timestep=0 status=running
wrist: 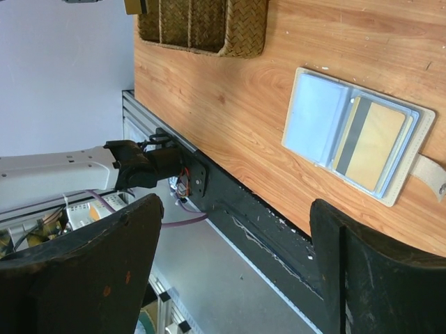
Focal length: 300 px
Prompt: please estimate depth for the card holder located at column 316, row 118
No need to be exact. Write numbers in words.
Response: Thirteen inches.

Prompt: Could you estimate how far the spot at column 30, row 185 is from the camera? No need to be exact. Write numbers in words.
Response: Seventeen inches.

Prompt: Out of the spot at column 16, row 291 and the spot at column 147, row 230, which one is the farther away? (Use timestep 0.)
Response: The spot at column 147, row 230.

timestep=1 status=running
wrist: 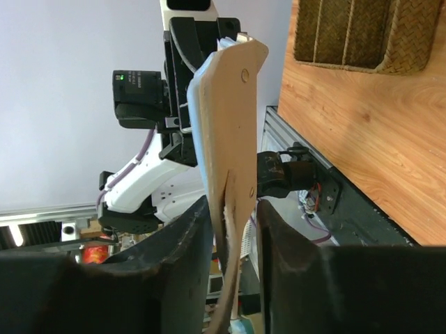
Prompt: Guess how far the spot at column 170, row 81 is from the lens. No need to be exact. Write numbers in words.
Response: Eleven inches.

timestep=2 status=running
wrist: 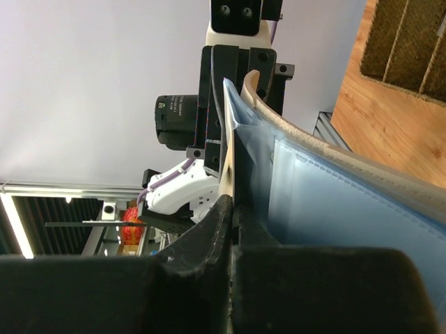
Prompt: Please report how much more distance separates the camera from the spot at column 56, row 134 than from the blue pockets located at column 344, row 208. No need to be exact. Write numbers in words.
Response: Twenty-nine inches.

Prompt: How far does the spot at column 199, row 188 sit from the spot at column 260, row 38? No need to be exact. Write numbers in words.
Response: Ten inches.

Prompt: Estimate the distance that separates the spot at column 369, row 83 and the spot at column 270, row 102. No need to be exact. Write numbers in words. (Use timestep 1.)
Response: Seventeen inches.

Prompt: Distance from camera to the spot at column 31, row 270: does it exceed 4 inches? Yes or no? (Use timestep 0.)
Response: No.

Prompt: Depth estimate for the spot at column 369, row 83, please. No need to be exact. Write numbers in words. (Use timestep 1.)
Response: Seventeen inches.

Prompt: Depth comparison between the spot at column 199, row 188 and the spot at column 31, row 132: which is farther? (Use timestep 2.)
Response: The spot at column 31, row 132.

